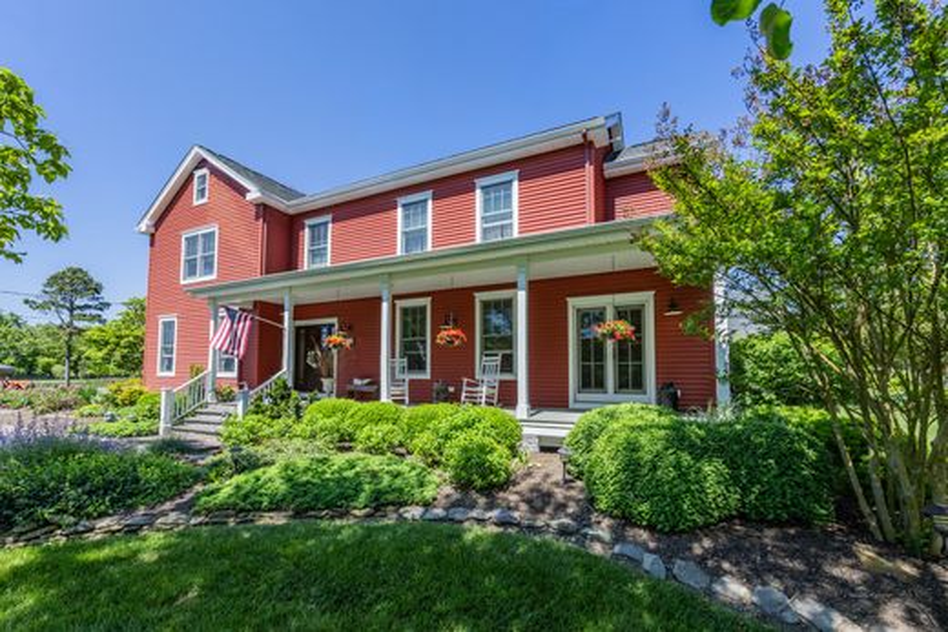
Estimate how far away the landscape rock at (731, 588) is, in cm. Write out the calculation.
Edge pixels: (711, 583), (751, 601)
True size ≈ 28.0 cm
Size in pixels = √((751 - 711)² + (601 - 583)²) = 44 px
Focal length ≈ 440 px
Depth = focal length × true size / size in pixels = 440 × 28.0 / 44 = 280.0 cm
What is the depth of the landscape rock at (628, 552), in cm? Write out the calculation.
Edge pixels: (614, 546), (644, 555)
True size ≈ 23.6 cm
Size in pixels = √((644 - 614)² + (555 - 546)²) = 31 px
Depth = focal length × true size / size in pixels = 440 × 23.6 / 31 = 335.0 cm
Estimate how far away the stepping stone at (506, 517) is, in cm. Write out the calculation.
Edge pixels: (488, 517), (520, 518)
True size ≈ 29.4 cm
Size in pixels = √((520 - 488)² + (518 - 517)²) = 32 px
Depth = focal length × true size / size in pixels = 440 × 29.4 / 32 = 404.2 cm
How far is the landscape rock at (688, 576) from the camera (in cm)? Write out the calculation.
Edge pixels: (672, 566), (709, 583)
True size ≈ 28.3 cm
Size in pixels = √((709 - 672)² + (583 - 566)²) = 41 px
Depth = focal length × true size / size in pixels = 440 × 28.3 / 41 = 303.7 cm
